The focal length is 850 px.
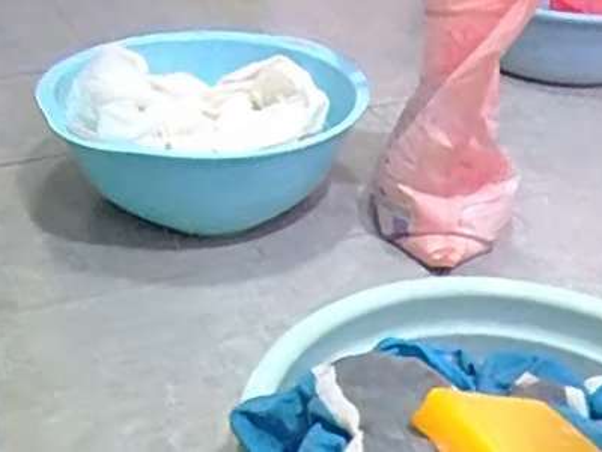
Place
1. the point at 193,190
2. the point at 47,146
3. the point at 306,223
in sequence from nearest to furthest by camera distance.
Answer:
1. the point at 193,190
2. the point at 306,223
3. the point at 47,146

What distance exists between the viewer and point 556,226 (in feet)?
3.090

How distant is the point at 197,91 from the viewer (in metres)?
1.027

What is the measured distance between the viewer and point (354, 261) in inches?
34.74

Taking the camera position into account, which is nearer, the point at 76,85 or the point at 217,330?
the point at 217,330

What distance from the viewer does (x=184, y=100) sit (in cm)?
100.2

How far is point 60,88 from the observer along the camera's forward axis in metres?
0.974

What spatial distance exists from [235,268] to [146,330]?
13.5 cm

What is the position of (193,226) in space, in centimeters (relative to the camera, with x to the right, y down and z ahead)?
(-11.2, 0.1, 88.3)

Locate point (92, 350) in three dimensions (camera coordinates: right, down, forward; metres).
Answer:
(-0.182, 0.109, 0.738)

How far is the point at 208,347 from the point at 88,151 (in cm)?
22.4

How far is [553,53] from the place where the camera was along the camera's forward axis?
1280mm

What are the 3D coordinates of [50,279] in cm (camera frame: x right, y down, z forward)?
(-25.0, 5.3, 84.0)

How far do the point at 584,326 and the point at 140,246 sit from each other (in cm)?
47.1

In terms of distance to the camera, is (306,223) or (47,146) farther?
(47,146)

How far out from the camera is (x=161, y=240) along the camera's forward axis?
0.896 metres

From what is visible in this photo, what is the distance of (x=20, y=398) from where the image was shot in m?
0.678

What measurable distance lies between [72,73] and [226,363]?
45.0cm

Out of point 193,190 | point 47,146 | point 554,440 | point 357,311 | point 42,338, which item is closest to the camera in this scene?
point 554,440

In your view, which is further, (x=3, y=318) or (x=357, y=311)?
(x=3, y=318)

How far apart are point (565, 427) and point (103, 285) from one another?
0.510 m

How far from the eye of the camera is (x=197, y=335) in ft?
2.505

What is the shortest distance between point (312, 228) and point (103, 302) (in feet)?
0.858
